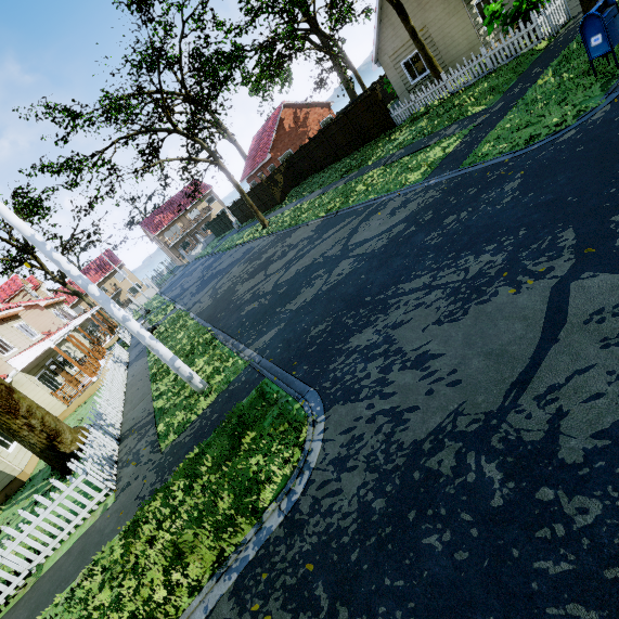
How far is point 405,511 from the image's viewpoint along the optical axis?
3.29m

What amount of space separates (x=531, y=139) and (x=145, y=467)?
11.0 metres

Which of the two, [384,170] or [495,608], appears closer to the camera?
[495,608]

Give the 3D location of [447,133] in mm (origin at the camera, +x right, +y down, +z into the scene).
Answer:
(4780, -6118, 12059)

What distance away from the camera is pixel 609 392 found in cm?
295

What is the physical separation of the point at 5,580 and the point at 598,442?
1063cm

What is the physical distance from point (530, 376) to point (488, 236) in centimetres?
311

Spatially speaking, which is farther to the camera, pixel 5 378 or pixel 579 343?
pixel 5 378

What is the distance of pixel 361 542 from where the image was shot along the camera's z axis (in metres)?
3.33

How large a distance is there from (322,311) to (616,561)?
607cm

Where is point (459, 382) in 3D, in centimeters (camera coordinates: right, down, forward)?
(171, 83, 400)

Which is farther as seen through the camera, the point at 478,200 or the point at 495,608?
the point at 478,200

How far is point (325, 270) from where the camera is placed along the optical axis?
982 centimetres

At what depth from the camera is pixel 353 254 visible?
935cm

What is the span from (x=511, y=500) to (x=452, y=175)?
829 centimetres

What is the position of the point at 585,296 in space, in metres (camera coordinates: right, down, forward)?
(2.97, -0.14, 3.79)

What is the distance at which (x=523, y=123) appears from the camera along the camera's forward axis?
335 inches

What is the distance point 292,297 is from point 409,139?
10.3 m

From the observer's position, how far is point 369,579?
3051 mm

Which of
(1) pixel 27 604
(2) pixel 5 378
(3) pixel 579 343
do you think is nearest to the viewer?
(3) pixel 579 343

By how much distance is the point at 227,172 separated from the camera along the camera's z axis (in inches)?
932

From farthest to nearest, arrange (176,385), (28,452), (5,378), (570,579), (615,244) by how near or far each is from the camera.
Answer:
(5,378)
(28,452)
(176,385)
(615,244)
(570,579)

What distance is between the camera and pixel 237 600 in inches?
147
